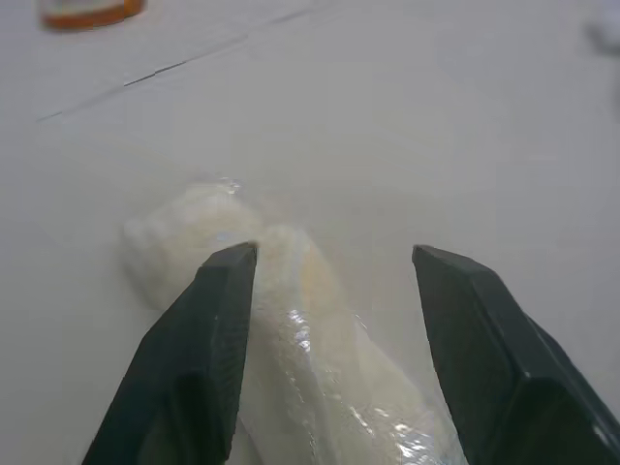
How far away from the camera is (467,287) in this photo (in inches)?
2.82

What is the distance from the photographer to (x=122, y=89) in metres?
0.262

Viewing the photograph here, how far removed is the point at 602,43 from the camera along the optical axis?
256 mm

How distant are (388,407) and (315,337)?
2.9 cm

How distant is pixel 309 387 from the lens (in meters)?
0.107

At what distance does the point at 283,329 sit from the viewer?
0.371ft

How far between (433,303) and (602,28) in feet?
0.956

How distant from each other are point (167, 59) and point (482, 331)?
289 millimetres

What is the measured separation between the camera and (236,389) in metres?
0.076

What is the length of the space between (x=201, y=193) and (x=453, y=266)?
0.115m

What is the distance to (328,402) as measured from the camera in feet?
0.345

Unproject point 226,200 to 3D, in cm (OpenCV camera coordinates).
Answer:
(-3.5, -1.4, 15.8)

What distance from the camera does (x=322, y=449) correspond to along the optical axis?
10.2cm

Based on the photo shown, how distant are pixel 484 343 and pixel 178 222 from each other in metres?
0.120

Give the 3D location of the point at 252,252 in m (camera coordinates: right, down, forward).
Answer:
(-0.014, 0.004, 0.092)

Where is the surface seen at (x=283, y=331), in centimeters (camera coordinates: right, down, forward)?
(-0.8, 2.9, 11.3)

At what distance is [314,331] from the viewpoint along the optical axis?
0.373 feet
